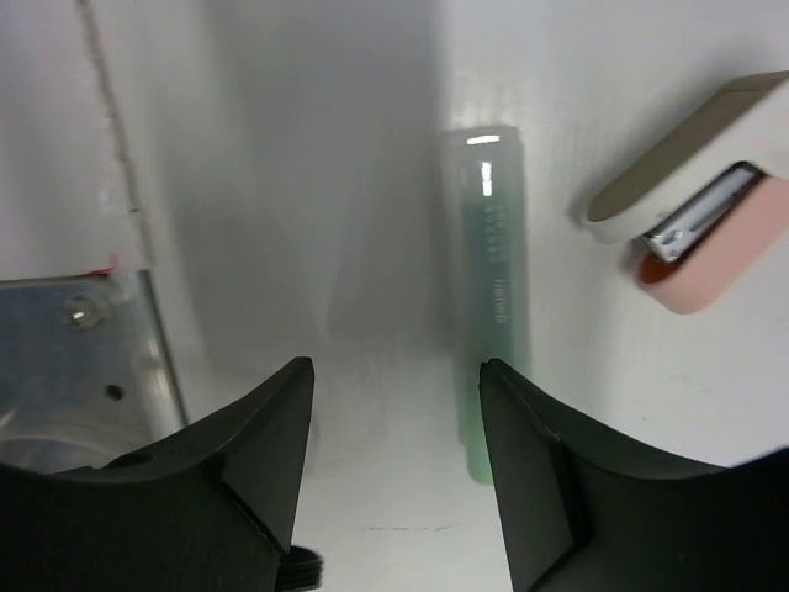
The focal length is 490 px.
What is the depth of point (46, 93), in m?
0.138
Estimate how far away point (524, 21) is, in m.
0.133
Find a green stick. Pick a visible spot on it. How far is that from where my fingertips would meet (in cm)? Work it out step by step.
Where the fingertips would meet: pixel (394, 372), depth ≈ 14.9 cm
Green stick: pixel (487, 285), depth ≈ 15.6 cm
Ahead = object depth − fingertip depth = 15.6 − 14.9 = 0.7 cm
Right of the fingertips ≈ 3.0 cm
Down from the fingertips ≈ -2.7 cm
Distance = √(ahead² + right² + down²) = √(0.7² + 3.0² + (-2.7)²) = 4.1 cm
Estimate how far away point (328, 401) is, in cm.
17.5
